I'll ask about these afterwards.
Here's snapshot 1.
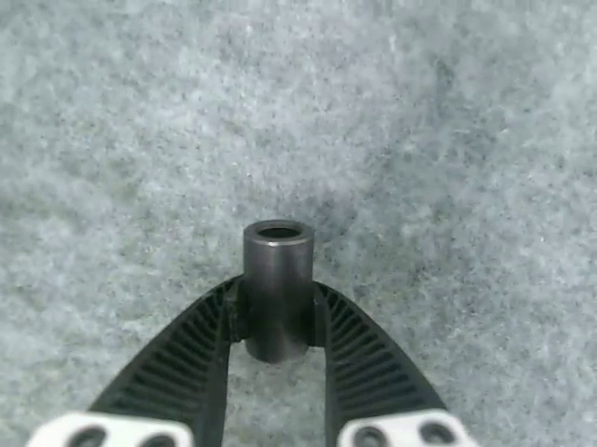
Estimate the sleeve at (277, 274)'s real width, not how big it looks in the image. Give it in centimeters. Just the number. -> 1.9
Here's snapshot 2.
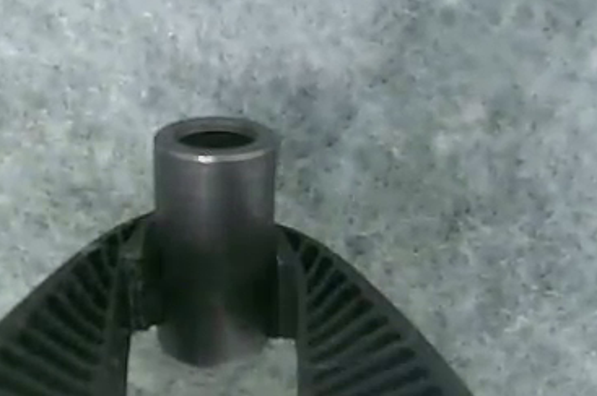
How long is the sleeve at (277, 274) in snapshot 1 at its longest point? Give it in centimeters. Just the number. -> 4.0
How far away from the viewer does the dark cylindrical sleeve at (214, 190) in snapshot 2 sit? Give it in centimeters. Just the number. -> 10.8
